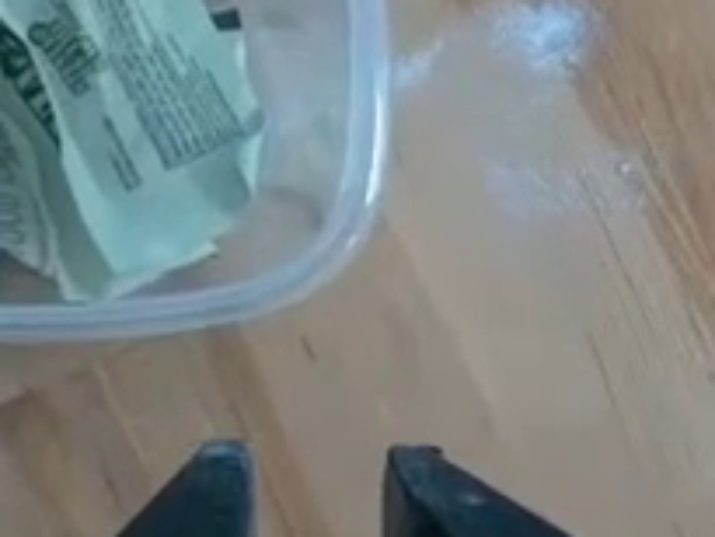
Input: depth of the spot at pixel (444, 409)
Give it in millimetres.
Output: 199 mm
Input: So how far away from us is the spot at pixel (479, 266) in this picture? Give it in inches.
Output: 8 in
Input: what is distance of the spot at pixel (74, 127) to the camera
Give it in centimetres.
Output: 16 cm
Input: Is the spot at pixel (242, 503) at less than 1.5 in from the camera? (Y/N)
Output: N
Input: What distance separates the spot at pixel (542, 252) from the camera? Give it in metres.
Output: 0.21 m
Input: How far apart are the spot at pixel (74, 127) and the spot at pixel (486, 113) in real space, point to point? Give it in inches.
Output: 3 in
